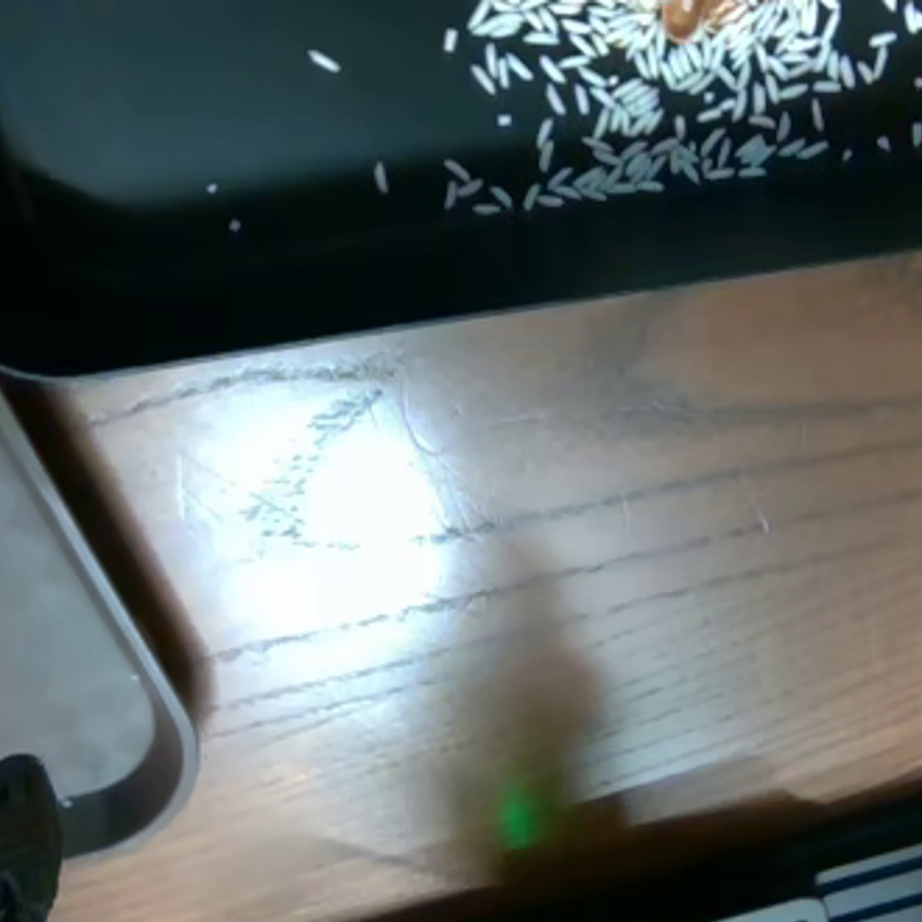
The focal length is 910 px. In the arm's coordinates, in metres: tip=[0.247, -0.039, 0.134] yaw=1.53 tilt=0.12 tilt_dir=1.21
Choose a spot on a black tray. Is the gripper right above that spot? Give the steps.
Black tray: at (51, 121)
Going straight down, the gripper lands at: (425, 373)
Error right in the picture ≈ -0.077 m
Error up in the picture ≈ 0.060 m
Picture right, in the arm's axes = (cos(yaw), sin(yaw)) = (cos(1.53), sin(1.53)) = (0.041, 0.999)
Picture up, in the arm's axes = (-sin(yaw), cos(yaw)) = (-0.999, 0.041)
Move = error right * picture right + error up * picture up = -0.077 * (0.041, 0.999) + 0.060 * (-0.999, 0.041) = (-0.063, -0.074) m
Goal = tip + move = (0.247, -0.039) + (-0.063, -0.074) = (0.184, -0.113) m
Length of the move = sqrt((-0.063)^2 + (-0.074)^2) = 0.097 m
Lined up (within 0.02 m)? 0.097 >= 0.02, so no
